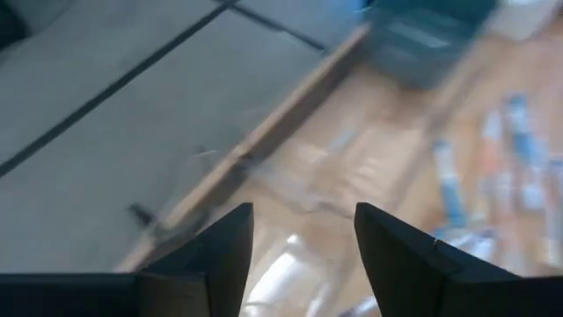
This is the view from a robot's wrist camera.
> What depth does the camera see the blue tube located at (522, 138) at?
Roughly 37.4 centimetres
